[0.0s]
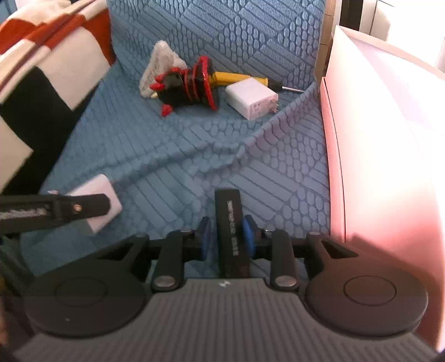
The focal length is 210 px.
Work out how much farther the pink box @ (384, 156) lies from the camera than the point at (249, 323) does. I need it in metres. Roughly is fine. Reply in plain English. Taking the point at (249, 323) as the reference, the pink box @ (384, 156) is farther away by 0.06 m.
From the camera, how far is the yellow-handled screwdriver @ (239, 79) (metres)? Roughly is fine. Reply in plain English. The distance between the camera and the yellow-handled screwdriver @ (239, 79) comes out to 0.28 m.
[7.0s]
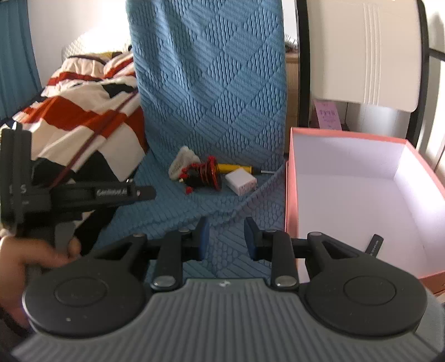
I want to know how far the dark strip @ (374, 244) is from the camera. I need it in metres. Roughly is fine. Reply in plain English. The scene depth at the dark strip @ (374, 244) is 0.27 m.
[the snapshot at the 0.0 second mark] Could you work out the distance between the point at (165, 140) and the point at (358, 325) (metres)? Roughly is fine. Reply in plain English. A string stretched from the point at (165, 140) to the point at (358, 325) would measure 0.27 m.
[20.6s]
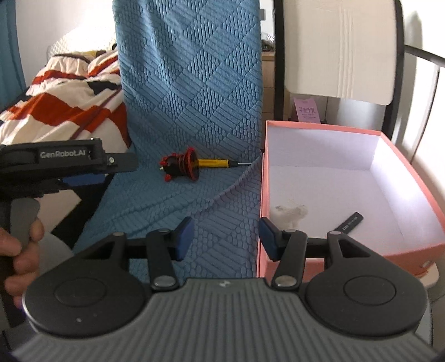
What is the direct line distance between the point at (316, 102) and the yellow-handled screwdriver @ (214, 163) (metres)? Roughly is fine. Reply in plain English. The 3D distance between the point at (316, 102) and the yellow-handled screwdriver @ (214, 163) comes to 1.10 m.
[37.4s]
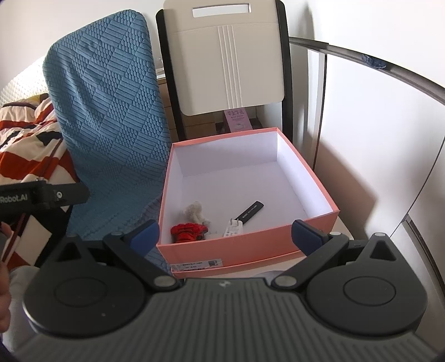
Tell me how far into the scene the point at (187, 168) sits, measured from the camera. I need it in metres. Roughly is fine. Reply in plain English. The point at (187, 168) is at a depth of 0.57 m.
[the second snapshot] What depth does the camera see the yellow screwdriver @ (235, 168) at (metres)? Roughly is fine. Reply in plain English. From the lens, the yellow screwdriver @ (235, 168) is about 0.46 m away.
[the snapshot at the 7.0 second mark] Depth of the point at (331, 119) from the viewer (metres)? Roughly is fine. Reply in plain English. In camera coordinates, the point at (331, 119) has a depth of 1.12 m.
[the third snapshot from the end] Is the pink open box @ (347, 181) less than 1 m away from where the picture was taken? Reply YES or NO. YES
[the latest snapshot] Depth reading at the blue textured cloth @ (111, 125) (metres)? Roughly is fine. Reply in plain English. The depth of the blue textured cloth @ (111, 125) is 0.50 m.
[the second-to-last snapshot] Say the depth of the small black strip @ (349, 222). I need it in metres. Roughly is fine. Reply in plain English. The camera sees the small black strip @ (349, 222) at a depth of 0.33 m.
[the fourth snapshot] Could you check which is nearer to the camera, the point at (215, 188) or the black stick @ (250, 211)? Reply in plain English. Looking at the point at (215, 188) and the black stick @ (250, 211), what sits nearer the lens is the black stick @ (250, 211).
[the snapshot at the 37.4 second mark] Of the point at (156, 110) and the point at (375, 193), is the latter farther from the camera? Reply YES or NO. NO
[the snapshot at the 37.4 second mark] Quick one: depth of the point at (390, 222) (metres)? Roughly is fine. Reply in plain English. The point at (390, 222) has a depth from the camera of 0.32 m.
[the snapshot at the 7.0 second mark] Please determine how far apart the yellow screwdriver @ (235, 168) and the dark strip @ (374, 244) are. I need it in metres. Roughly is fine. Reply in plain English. The distance of the yellow screwdriver @ (235, 168) from the dark strip @ (374, 244) is about 0.33 m.
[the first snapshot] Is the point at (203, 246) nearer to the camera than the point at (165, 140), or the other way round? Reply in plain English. Of the point at (165, 140) and the point at (203, 246), the camera is closer to the point at (203, 246).
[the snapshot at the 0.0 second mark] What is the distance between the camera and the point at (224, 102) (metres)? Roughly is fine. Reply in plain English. The point at (224, 102) is at a depth of 0.29 m.
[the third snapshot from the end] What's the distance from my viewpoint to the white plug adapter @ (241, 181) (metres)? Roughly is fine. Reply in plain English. The distance between the camera and the white plug adapter @ (241, 181) comes out to 0.42 m.
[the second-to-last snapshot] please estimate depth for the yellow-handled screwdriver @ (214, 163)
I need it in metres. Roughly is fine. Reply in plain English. The distance between the camera and the yellow-handled screwdriver @ (214, 163) comes out to 0.49 m.
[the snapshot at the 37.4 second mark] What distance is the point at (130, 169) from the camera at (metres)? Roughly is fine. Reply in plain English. The point at (130, 169) is at a depth of 0.58 m.
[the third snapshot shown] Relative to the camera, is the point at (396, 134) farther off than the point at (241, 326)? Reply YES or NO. YES
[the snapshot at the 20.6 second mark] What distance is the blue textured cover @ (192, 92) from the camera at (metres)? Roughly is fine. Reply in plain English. In camera coordinates, the blue textured cover @ (192, 92) has a depth of 0.43 m.
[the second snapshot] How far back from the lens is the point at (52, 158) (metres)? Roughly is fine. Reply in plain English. The distance from the camera to the point at (52, 158) is 0.31 m.
